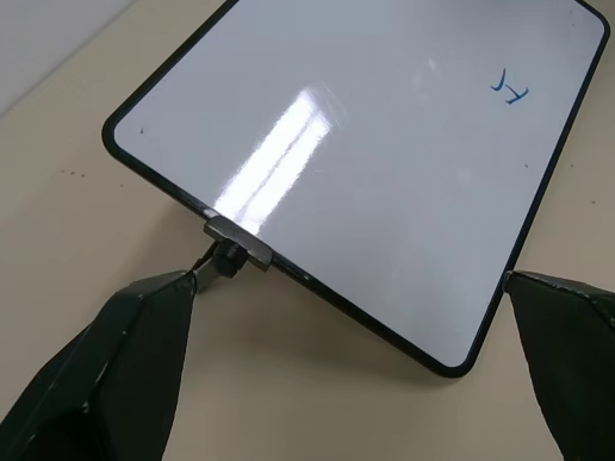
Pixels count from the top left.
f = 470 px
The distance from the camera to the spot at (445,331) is 211 mm.
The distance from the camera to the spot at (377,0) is 251 mm.
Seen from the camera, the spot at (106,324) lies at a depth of 68 mm.
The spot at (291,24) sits 227 mm from the camera.
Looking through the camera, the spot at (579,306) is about 76 mm away.
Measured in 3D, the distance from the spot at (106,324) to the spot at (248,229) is 126 mm.
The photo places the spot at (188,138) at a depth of 192 mm.
